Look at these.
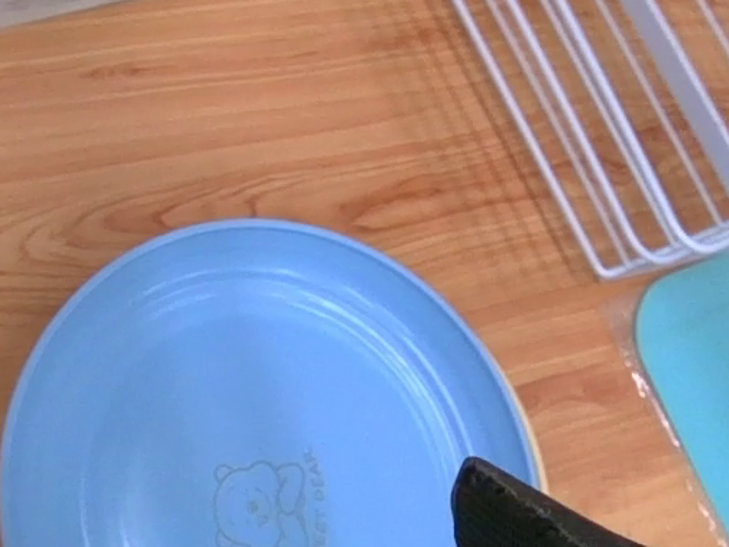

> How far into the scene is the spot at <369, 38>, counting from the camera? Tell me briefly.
It's about 44.9 cm away.
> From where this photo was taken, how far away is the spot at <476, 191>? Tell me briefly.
Around 44.2 cm.
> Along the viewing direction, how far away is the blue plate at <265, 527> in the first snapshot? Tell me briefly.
Roughly 33.6 cm from the viewpoint.
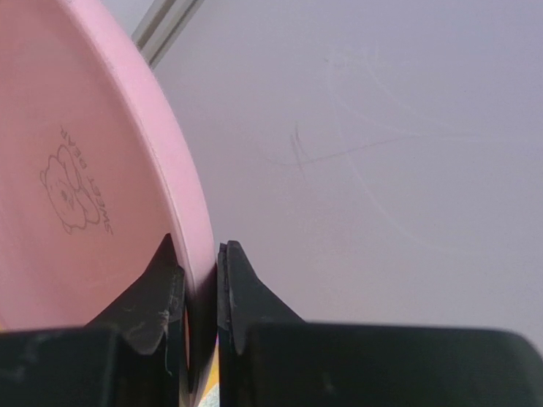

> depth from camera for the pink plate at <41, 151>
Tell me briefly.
It's about 17.6 cm away.
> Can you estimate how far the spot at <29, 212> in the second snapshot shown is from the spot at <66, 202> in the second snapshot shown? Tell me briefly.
Roughly 3.1 cm.
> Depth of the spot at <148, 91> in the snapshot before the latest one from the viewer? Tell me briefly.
Roughly 39.2 cm from the viewpoint.
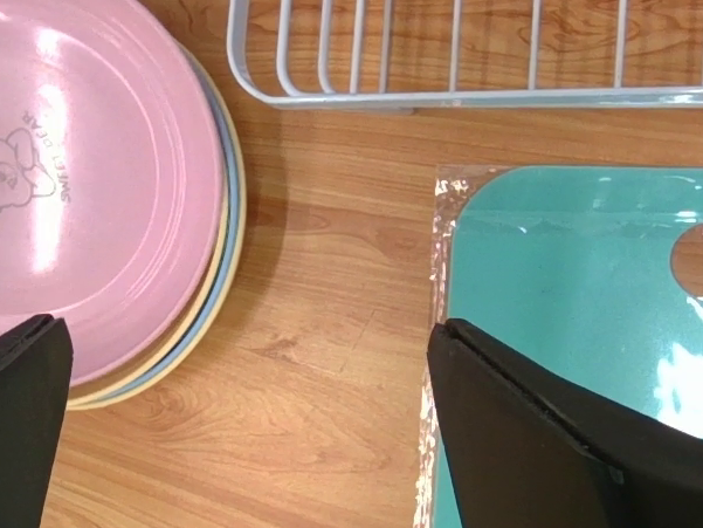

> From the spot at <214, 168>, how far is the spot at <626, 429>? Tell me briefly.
Estimated: 24.6 cm.
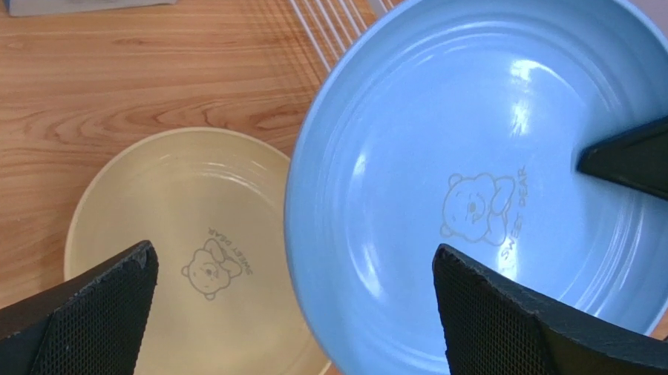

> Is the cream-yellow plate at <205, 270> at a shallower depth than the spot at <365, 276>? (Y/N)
N
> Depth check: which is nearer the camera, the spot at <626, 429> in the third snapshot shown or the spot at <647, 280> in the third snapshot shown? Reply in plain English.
Going with the spot at <626, 429> in the third snapshot shown.
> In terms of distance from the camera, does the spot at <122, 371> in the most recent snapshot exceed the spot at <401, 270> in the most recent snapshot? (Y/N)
N
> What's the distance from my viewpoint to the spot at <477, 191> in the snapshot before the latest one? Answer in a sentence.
The camera is 33.4 cm from the spot at <477, 191> in the snapshot before the latest one.
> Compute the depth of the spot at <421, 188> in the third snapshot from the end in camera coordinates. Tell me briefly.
I'd estimate 42.4 cm.
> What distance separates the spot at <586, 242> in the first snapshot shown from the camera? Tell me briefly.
Roughly 45.3 cm.
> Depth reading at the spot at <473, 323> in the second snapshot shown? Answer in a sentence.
The camera is 43.7 cm from the spot at <473, 323> in the second snapshot shown.
